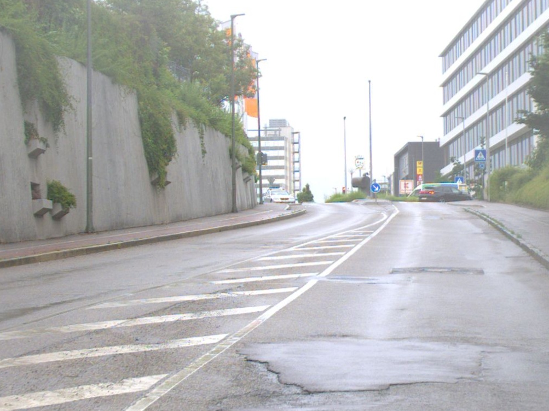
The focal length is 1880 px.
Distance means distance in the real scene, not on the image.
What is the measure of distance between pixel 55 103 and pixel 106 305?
2358 cm

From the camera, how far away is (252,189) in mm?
76838

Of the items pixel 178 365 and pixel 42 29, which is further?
pixel 42 29

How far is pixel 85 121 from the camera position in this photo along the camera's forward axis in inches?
1890

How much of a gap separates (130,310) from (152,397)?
28.7 feet

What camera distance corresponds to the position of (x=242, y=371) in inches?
576

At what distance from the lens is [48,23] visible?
46895mm

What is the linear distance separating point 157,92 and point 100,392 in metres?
44.4

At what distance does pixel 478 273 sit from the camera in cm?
2897

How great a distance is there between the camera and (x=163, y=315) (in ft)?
66.2

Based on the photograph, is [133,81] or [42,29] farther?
[133,81]

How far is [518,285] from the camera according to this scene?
25995 mm

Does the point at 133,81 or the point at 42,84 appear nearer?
the point at 42,84

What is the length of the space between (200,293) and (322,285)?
7.66ft

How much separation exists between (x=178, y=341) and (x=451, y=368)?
3351mm

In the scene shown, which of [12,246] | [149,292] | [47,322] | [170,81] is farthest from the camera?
[170,81]

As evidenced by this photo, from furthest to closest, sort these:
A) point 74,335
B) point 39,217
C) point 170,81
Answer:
point 170,81
point 39,217
point 74,335

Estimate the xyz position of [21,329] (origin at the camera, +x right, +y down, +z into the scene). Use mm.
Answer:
(-2459, 1198, 18381)

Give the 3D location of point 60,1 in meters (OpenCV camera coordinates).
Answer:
(-5.76, -5.48, 50.94)

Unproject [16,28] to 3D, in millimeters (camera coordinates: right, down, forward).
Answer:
(-5834, -3983, 42808)

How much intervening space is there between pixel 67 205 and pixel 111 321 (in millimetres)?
26116

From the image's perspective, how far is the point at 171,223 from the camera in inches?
2010

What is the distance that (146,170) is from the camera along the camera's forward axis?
54688 mm
